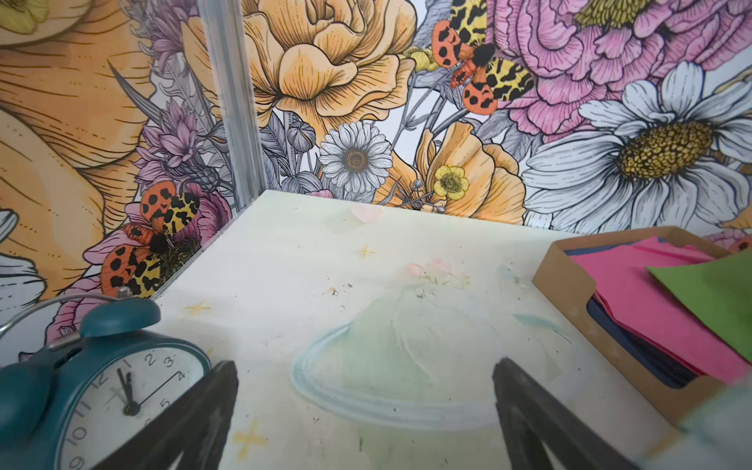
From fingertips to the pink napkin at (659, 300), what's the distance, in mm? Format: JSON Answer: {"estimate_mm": 327}
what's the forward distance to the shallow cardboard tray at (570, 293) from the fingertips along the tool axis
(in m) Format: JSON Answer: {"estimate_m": 0.160}
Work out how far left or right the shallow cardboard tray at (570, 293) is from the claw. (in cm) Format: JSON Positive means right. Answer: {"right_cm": 21.8}
